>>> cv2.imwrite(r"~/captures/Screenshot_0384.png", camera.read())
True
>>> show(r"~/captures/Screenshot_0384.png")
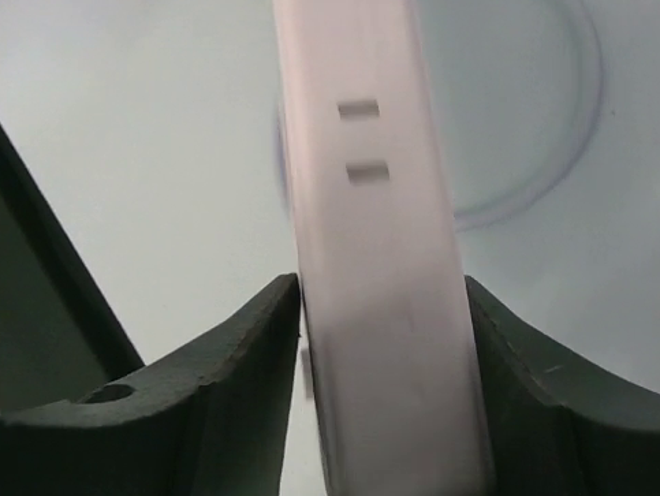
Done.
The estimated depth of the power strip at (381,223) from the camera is 0.109 m.
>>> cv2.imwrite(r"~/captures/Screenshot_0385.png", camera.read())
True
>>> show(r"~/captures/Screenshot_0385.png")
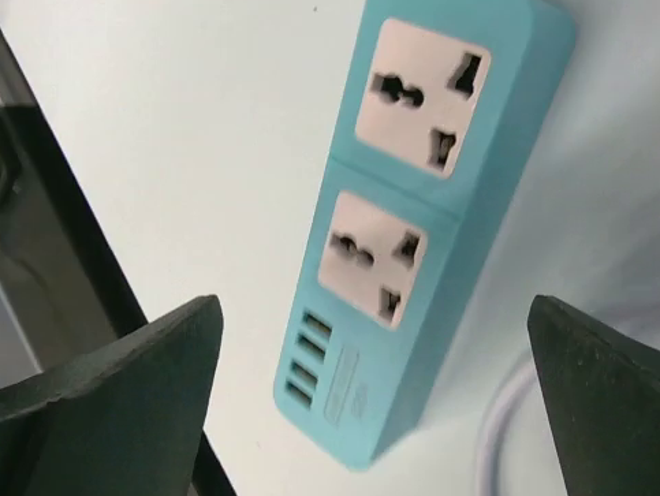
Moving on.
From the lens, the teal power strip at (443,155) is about 0.148 m away.
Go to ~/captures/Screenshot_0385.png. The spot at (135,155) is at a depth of 0.299 m.
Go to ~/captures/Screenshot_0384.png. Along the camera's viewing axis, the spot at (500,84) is 0.248 m out.
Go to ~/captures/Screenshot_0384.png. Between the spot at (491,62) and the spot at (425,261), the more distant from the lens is the spot at (491,62).
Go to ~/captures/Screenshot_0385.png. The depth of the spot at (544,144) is 0.168 m.
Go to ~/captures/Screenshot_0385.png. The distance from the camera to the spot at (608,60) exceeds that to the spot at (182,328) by 0.029 m.
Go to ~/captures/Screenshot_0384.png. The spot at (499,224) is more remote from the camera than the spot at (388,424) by 0.146 m.
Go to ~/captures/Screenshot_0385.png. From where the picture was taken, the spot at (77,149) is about 0.333 m away.
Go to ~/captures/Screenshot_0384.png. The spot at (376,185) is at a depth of 0.112 m.
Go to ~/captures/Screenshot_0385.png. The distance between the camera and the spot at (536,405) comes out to 0.182 m.
